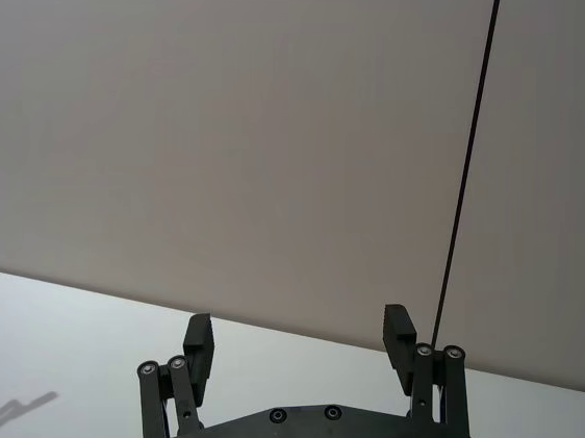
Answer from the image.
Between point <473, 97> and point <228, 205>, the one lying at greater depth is point <228, 205>.
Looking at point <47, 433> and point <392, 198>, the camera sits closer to point <47, 433>.
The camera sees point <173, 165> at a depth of 0.50 m.
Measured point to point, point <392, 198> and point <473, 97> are 0.13 m apart.
